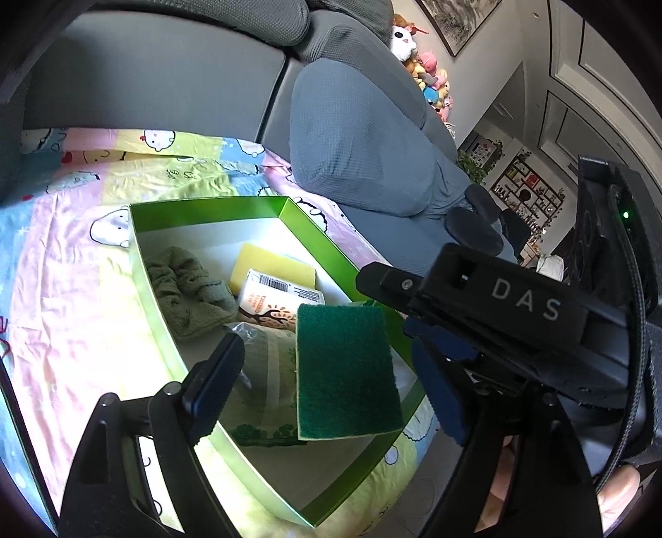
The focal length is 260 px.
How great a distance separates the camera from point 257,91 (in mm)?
482

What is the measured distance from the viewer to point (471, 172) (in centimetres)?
172.0

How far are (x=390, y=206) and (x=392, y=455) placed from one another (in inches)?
27.82

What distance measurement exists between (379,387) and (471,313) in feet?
0.323

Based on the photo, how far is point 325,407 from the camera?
128 mm

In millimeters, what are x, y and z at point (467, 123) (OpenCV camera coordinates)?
(1083, -1164, 1563)

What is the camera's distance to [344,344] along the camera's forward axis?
15.5cm

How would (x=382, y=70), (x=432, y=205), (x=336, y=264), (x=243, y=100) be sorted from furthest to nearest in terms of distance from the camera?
(x=432, y=205)
(x=382, y=70)
(x=243, y=100)
(x=336, y=264)

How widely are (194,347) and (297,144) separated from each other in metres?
0.483

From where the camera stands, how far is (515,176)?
3.474 meters

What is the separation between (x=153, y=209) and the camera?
18.6 cm

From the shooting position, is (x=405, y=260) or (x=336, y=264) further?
(x=405, y=260)

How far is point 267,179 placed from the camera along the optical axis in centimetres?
53.6

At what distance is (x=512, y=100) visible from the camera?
2.285 meters

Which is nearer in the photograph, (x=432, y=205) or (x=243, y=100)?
(x=243, y=100)

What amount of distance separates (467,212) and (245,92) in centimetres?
132.6

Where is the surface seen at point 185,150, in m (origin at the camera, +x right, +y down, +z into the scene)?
(-0.299, -0.244, 0.416)
